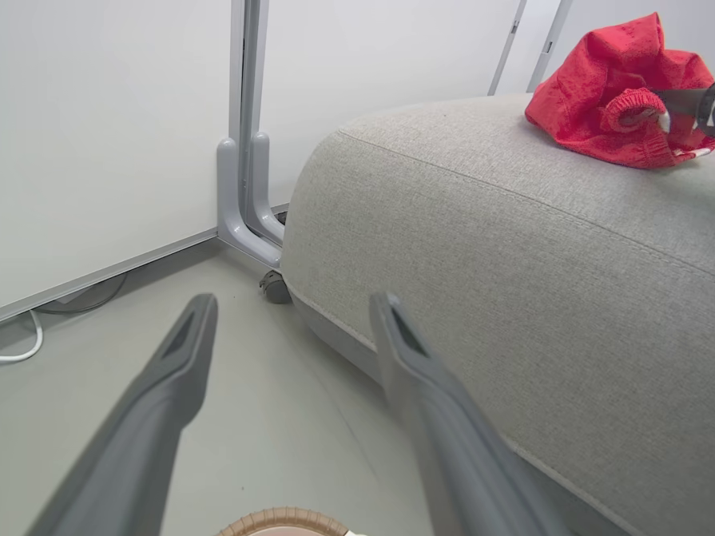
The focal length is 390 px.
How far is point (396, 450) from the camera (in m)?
0.500
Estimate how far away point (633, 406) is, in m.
0.286
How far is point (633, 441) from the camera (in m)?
0.292
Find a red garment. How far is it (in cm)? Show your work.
Position in the image: (597, 109)
Endpoints: (574, 49), (686, 160)
Apparent span = sqrt((686 - 574)^2 + (160 - 49)^2) = 158 px
Actual span: about 14.5 cm
Distance from the camera = focal length * actual span / apparent span = 390 * 14.5 / 158 = 35.8 cm
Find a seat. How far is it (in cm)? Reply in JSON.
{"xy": [605, 284], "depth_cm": 28.5}
